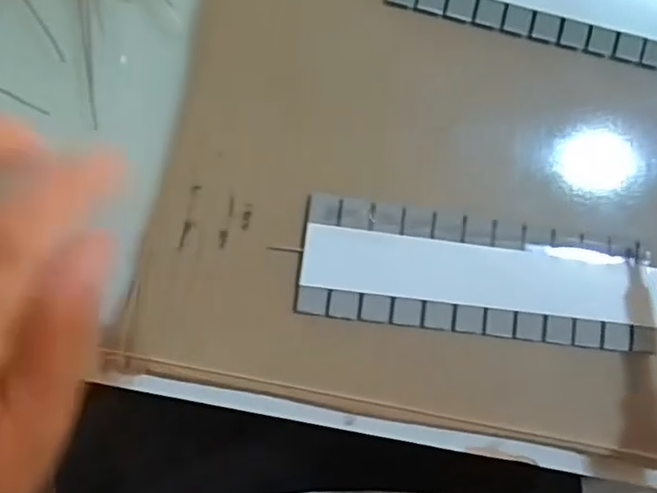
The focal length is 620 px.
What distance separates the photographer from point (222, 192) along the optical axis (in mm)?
205

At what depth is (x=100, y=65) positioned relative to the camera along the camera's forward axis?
20.1 centimetres

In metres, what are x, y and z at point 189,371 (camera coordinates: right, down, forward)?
(-0.045, 0.040, 0.205)

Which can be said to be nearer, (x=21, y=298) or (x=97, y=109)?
(x=21, y=298)

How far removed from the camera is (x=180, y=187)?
205 millimetres

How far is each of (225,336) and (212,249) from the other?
2.9 cm

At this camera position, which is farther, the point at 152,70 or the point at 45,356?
the point at 152,70

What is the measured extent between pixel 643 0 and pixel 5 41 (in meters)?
0.218

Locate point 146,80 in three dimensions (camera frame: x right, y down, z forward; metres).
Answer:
(-0.061, -0.056, 0.206)

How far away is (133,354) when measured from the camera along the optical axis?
0.664 feet

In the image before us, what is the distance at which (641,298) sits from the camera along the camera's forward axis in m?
0.213

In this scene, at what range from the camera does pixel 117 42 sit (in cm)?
20.2

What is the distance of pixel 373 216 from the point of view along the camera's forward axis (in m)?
0.207

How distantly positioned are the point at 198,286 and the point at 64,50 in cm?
8.7

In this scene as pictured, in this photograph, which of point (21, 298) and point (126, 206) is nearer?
point (21, 298)

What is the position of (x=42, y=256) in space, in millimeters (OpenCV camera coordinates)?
(-70, 2, 155)

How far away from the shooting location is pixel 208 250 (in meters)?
0.204

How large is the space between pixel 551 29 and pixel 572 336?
0.360ft

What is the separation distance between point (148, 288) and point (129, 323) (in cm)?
1.2

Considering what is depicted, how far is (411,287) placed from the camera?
0.681 feet

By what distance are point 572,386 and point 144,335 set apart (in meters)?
0.145
